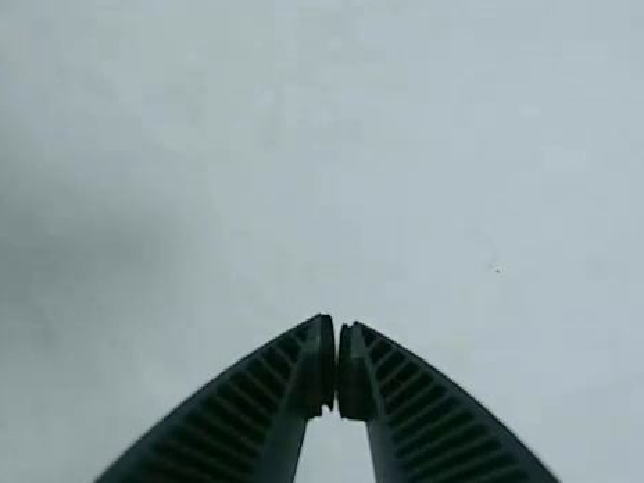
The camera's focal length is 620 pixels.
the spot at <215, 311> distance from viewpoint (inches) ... 7.9
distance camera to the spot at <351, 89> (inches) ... 7.6
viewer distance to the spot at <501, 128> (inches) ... 7.8
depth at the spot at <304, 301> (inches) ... 7.9
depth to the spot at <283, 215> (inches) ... 7.8
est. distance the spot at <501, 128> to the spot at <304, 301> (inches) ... 3.3
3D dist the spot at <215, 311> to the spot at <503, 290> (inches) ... 3.7
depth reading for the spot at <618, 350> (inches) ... 8.4
